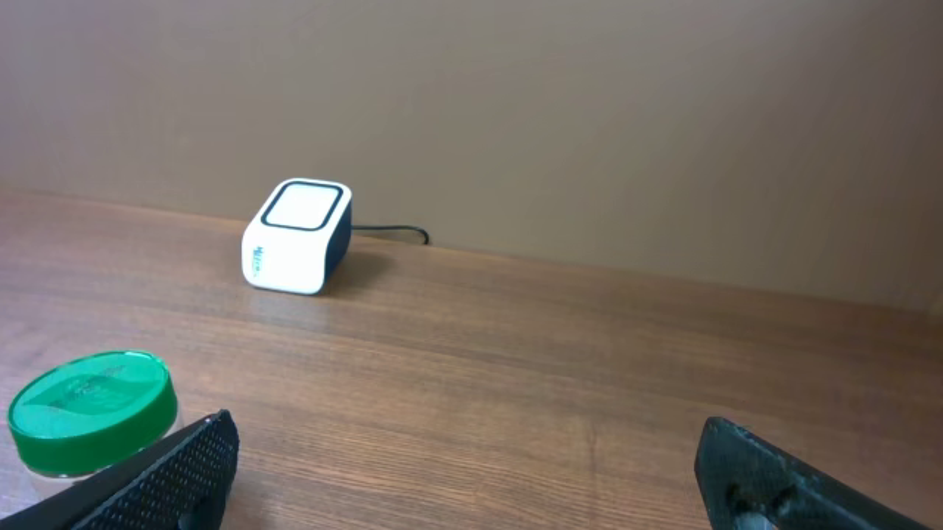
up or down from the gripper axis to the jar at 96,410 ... down
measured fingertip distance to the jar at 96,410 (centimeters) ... 22.0
